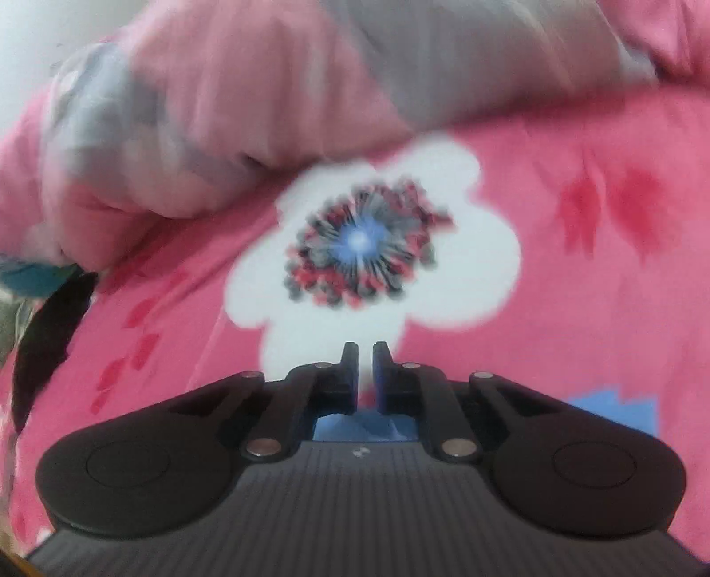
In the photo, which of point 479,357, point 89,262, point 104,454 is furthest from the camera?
point 89,262

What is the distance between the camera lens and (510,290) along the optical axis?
17.4 centimetres

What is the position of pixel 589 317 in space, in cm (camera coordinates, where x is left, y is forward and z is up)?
(-12.1, 14.3, -2.3)

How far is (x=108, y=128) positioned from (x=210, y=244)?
0.17m

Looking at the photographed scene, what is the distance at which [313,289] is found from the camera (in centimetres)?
23.8

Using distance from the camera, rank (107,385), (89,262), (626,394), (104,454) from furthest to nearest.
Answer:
(89,262), (107,385), (626,394), (104,454)

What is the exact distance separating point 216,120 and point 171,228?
0.23 meters

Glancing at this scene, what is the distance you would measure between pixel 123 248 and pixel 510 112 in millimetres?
534

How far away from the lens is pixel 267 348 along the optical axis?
8.61 inches

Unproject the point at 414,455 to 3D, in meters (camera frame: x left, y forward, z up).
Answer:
(-0.010, 0.056, -0.035)

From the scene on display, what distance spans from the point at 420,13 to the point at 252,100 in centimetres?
16.4

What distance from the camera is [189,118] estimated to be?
24.3cm

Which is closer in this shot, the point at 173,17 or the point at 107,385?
the point at 173,17

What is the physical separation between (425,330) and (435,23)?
0.791ft

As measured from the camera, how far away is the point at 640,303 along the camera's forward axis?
13.1 cm

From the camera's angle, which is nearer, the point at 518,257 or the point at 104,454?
the point at 104,454

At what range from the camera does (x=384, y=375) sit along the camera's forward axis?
0.10 meters

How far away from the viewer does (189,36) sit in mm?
206

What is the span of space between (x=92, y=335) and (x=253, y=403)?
44.7 centimetres

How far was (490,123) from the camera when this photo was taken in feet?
0.89

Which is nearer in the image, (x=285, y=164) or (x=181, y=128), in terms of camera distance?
(x=181, y=128)

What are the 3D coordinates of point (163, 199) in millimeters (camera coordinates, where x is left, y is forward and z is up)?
(215, 312, 82)

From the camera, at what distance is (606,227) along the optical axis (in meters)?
0.17
